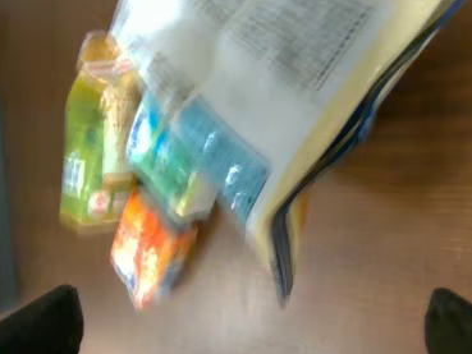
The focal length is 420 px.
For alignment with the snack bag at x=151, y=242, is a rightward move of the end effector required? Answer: No.
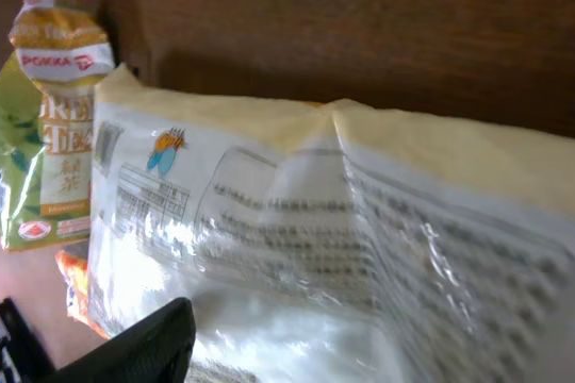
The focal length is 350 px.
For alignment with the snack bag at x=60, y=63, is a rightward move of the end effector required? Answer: No.
